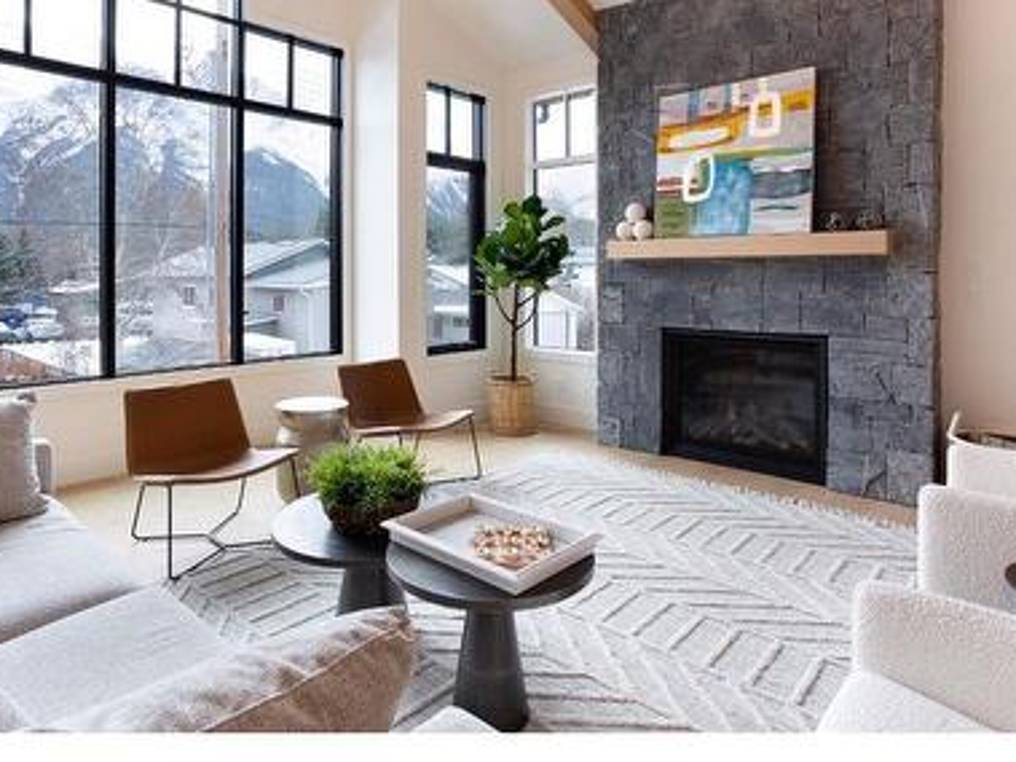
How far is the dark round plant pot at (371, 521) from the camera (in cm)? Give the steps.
Endpoints: (323, 511), (418, 505)
True span ≈ 29.9 cm
Apparent span = √((418 - 323)² + (511 - 505)²) = 95 px
Focal length ≈ 690 px
Depth = focal length × true span / apparent span = 690 × 29.9 / 95 = 217.2 cm
